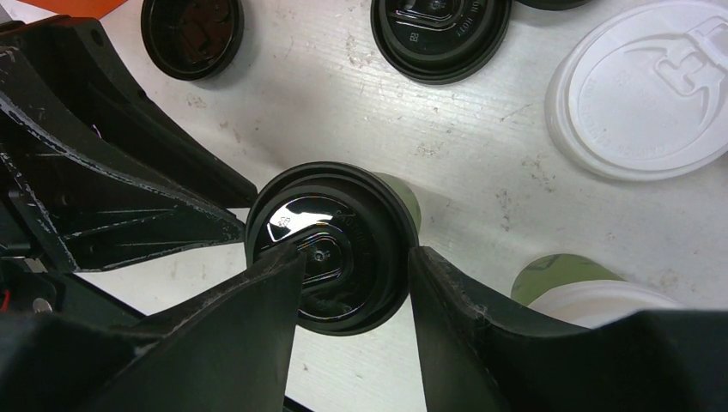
When painting this scene from back to front, would the white lid @ column 587, row 304 be painted before the black lid @ column 191, row 27?
no
In a mirror-image copy of the picture, is the black lid @ column 191, row 27 farther left than the white lid @ column 587, row 304?
no
In the camera image, which way does the gripper travel when it goes straight from the white lid @ column 587, row 304 over to the black lid @ column 191, row 27: right or left?
left
